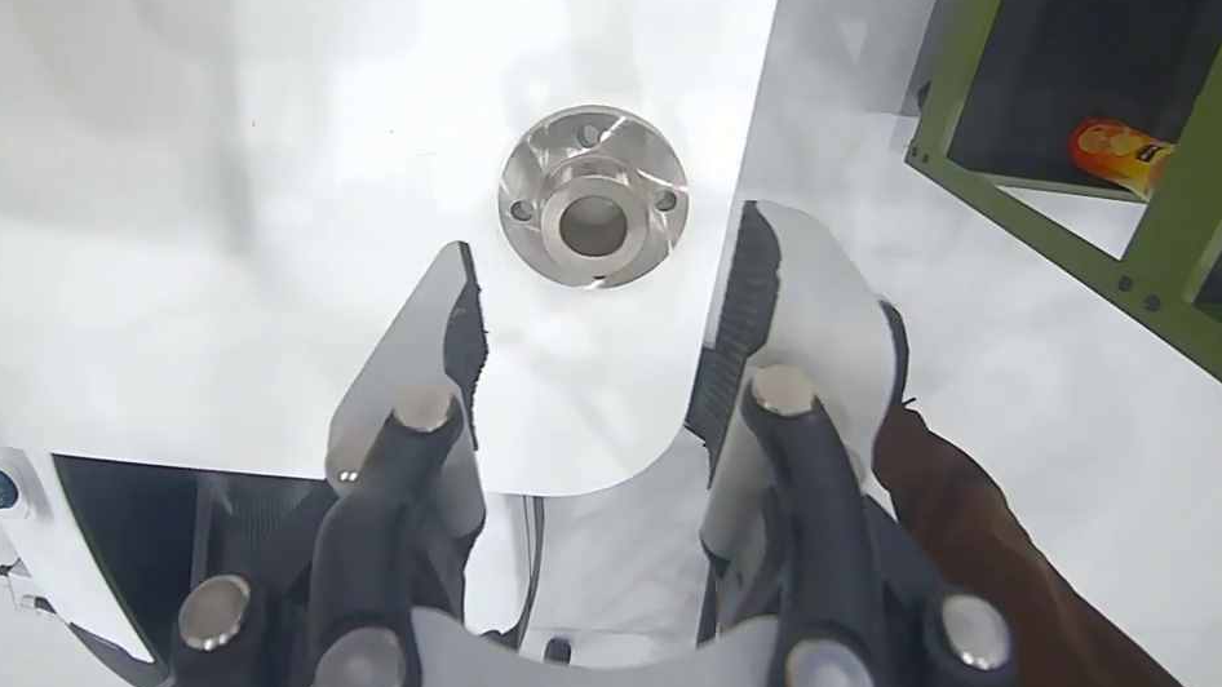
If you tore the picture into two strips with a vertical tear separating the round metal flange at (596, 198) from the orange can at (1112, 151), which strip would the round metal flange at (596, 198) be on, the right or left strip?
Left
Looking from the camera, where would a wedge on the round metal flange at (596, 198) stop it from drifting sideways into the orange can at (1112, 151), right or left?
Right
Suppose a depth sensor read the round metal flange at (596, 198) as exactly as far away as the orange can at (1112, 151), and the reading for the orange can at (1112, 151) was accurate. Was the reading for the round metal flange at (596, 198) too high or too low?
Too high
